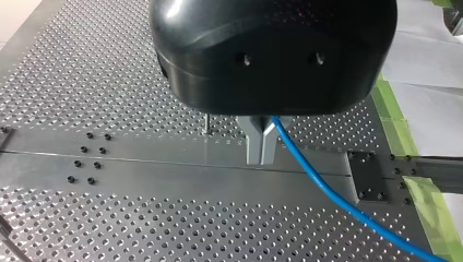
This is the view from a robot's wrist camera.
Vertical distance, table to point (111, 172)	0.0cm.
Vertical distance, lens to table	44.6cm.
